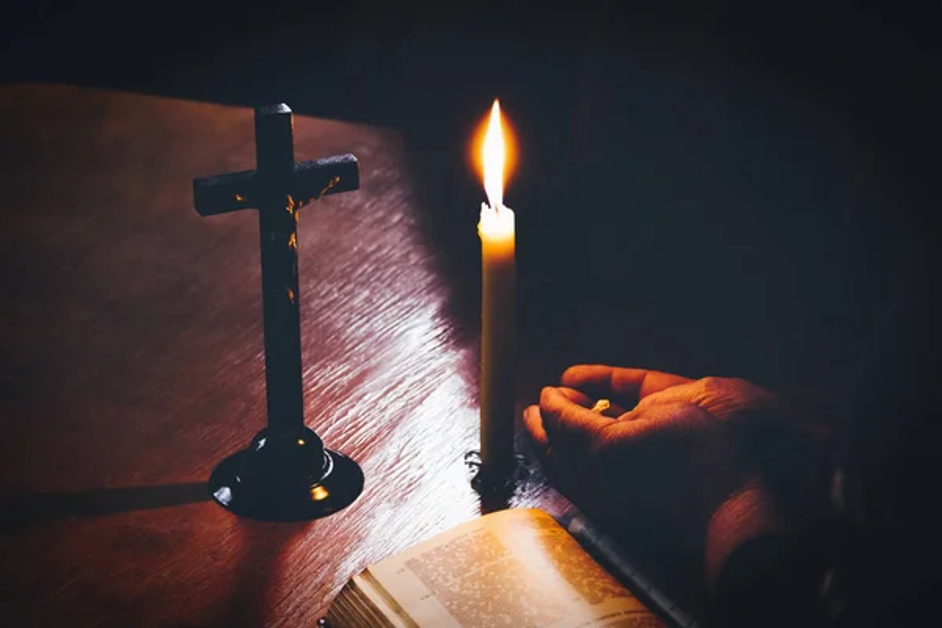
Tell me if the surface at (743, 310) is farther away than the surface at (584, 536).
Yes
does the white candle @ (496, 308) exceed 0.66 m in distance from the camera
Yes
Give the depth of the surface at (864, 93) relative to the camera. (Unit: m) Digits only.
1.275
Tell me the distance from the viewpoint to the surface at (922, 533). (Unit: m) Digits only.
0.790
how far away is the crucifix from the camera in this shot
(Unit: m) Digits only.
0.985
